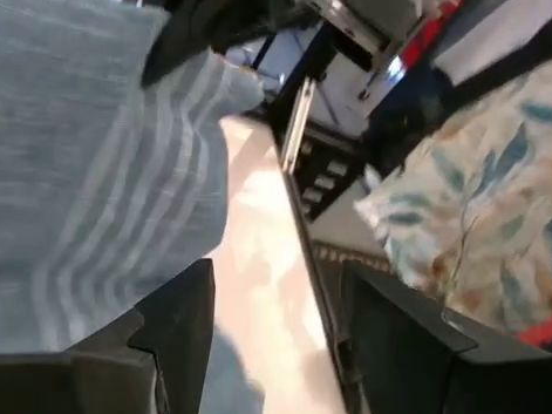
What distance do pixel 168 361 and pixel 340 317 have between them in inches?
16.30

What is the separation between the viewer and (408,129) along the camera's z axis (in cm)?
73.3

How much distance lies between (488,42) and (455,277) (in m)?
1.550

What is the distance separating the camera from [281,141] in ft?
2.138

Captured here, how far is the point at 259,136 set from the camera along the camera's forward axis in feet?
2.056

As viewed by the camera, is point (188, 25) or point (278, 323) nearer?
point (188, 25)

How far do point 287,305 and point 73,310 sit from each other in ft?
0.796

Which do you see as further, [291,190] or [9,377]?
[291,190]

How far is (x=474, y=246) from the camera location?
80.55 inches

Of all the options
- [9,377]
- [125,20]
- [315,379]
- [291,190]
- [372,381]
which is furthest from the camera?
[291,190]

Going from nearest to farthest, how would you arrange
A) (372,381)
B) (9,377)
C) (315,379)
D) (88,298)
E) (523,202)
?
(9,377)
(372,381)
(88,298)
(315,379)
(523,202)

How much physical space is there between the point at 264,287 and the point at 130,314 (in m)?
0.361

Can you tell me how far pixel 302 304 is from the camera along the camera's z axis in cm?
44.1

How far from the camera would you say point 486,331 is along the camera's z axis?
0.067 m

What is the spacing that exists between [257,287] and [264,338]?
0.058m

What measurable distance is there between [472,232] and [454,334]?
2232 mm

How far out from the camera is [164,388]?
61 mm

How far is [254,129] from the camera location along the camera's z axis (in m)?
0.633

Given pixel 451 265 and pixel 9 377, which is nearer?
pixel 9 377

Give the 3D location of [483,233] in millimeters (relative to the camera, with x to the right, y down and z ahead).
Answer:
(1052, 138, 2021)

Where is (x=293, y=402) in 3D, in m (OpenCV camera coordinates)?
(0.016, 0.180, 0.348)

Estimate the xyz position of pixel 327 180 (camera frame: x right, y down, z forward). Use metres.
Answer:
(0.103, -0.055, 0.790)

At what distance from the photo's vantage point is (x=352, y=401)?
14.93 inches
